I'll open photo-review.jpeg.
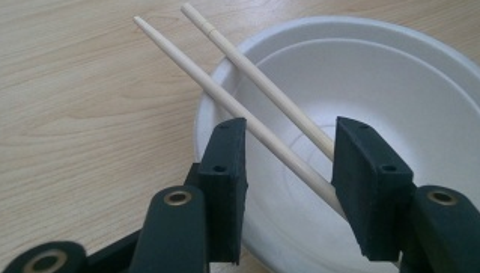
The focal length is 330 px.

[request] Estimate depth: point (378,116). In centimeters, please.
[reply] 17.2
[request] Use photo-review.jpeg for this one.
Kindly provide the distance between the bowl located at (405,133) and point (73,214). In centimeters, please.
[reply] 17.0
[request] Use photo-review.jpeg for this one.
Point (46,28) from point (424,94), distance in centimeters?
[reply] 24.3
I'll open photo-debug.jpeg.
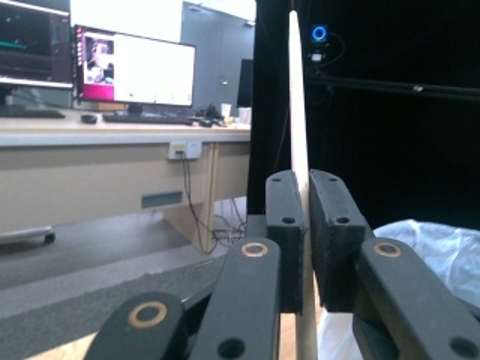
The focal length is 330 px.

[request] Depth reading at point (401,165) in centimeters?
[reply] 125.3
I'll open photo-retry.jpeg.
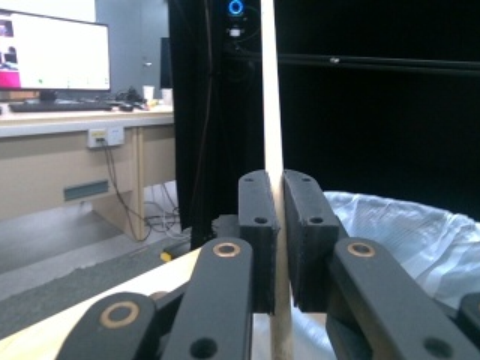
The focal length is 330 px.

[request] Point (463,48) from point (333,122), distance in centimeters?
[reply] 46.9
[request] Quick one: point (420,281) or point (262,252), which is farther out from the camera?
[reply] point (420,281)
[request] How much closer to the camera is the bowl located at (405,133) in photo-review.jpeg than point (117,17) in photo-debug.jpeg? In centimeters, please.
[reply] 357.2
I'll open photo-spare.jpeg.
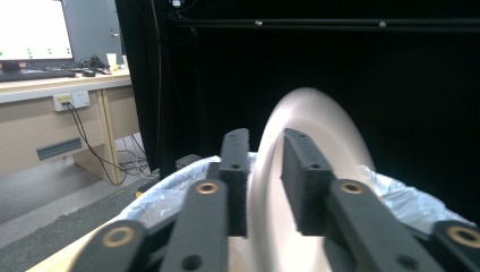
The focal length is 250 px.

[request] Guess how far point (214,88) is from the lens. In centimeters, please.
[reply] 142.8
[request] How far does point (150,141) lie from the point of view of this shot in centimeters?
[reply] 152.0
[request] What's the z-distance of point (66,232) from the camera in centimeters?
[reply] 125.1
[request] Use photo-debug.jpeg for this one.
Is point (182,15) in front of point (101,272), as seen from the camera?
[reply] No
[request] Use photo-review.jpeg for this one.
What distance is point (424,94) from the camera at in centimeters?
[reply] 15.8
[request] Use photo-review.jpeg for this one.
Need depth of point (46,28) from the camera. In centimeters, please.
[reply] 22.8
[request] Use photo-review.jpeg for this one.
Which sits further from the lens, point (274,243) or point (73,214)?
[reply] point (73,214)
